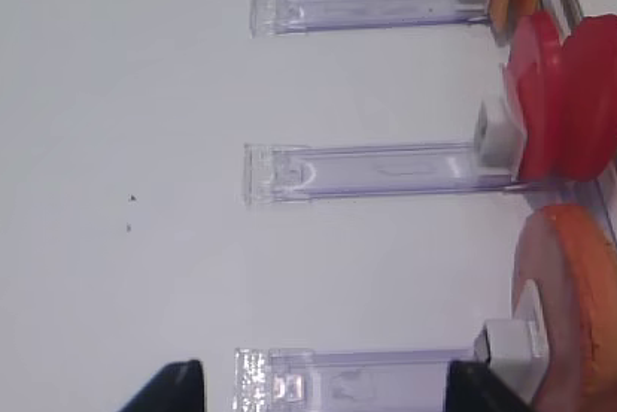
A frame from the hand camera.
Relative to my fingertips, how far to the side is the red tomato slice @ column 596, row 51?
12.7 cm right
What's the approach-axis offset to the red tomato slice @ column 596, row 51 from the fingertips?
~23.3 cm
